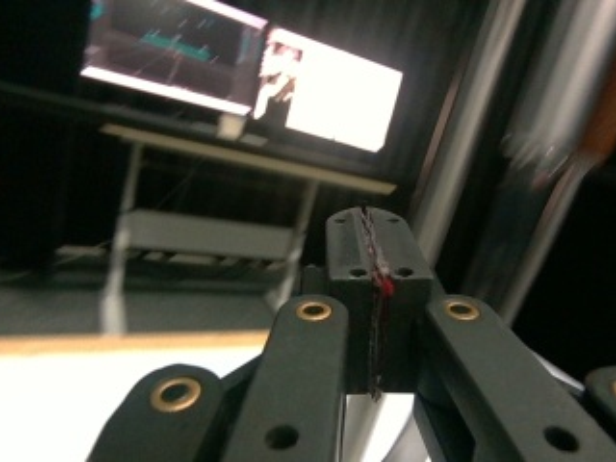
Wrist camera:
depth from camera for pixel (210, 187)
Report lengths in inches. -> around 79.3in
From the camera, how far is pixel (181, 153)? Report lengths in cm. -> around 189.6cm
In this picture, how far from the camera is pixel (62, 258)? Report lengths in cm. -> around 197.4cm
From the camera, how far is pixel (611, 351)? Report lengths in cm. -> around 113.4cm
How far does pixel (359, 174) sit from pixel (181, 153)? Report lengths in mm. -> around 862mm
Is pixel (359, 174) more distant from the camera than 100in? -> no
